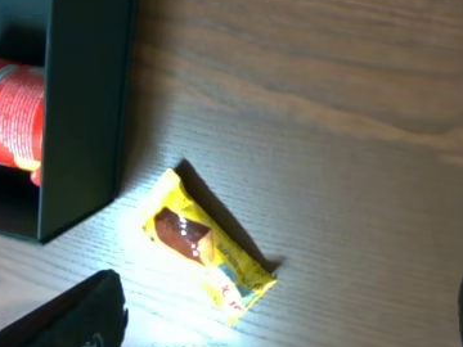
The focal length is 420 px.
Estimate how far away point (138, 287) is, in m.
0.33
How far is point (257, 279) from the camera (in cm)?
29.4
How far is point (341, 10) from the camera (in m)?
0.27
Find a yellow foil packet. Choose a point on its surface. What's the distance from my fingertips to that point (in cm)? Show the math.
Where the fingertips would meet: at (284, 302), depth ≈ 9.5 cm
Yellow foil packet: at (196, 243), depth ≈ 28.7 cm
Ahead = object depth − fingertip depth = 28.7 − 9.5 = 19.2 cm
Right of the fingertips ≈ -6.1 cm
Down from the fingertips ≈ 3.0 cm
Straight-line distance = √(ahead² + right² + down²) = √(19.2² + (-6.1)² + 3.0²) = 20.4 cm
